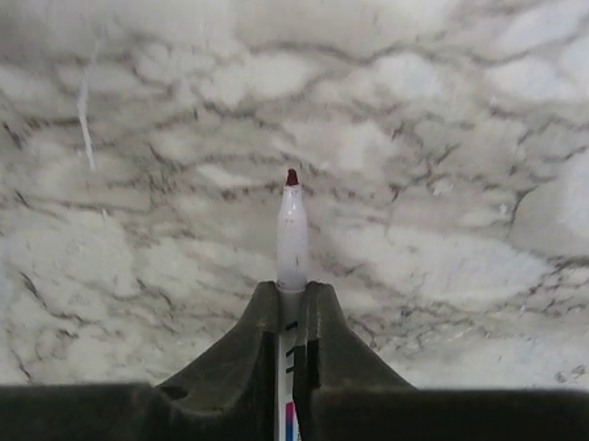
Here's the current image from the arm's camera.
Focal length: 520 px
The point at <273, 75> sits 15.9 centimetres from the camera.
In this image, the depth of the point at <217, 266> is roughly 17.5 centimetres.
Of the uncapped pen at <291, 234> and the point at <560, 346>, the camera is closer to the uncapped pen at <291, 234>.
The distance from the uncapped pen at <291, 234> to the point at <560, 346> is 11.4 centimetres.
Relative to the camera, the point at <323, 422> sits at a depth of 3.3 centimetres.
